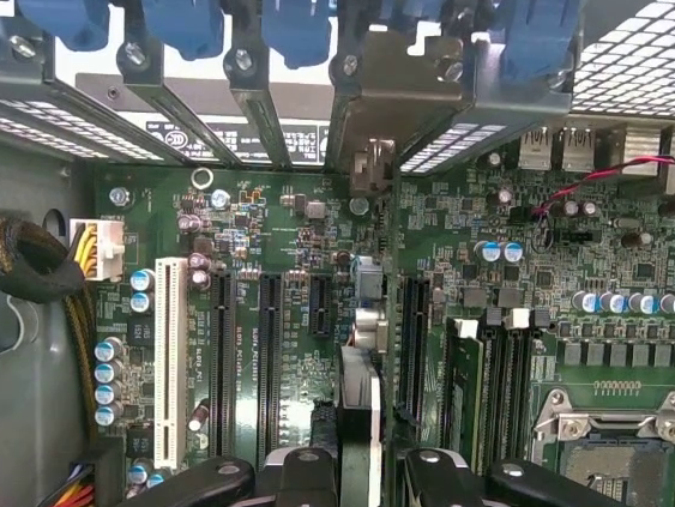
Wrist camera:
Question: In terms of distance from the camera, does the gpu at (359, 397) exceed the motherboard at (627, 338)?
Options: Yes | No
Answer: No

Question: Estimate the camera's range to pixel (54, 70).
Options: 6.2 cm | 2.9 cm | 4.3 cm | 9.1 cm
Answer: 9.1 cm

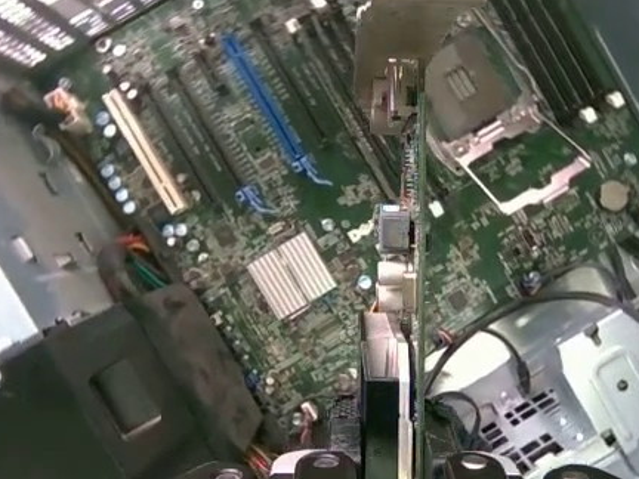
Question: Estimate the camera's range to the motherboard at (231, 218).
Options: 20.4 cm | 10.8 cm | 38.4 cm | 5.7 cm
Answer: 38.4 cm

